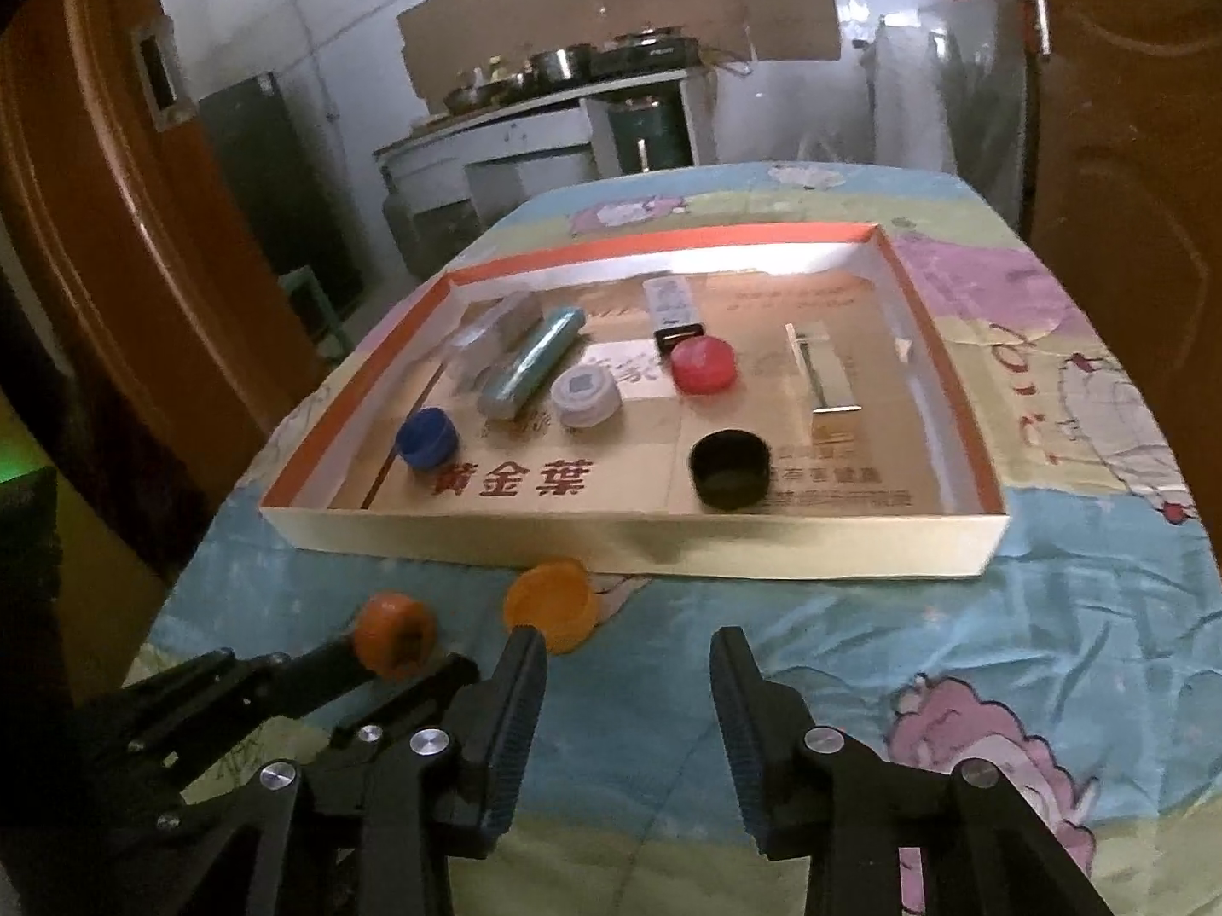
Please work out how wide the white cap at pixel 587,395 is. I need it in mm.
28mm
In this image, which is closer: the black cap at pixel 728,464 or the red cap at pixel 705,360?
the black cap
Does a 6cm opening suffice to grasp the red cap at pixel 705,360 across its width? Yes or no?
yes
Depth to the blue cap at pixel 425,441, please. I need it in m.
0.233m
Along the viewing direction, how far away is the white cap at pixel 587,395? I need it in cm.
22.4cm
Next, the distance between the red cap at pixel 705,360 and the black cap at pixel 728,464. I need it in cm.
6.0cm
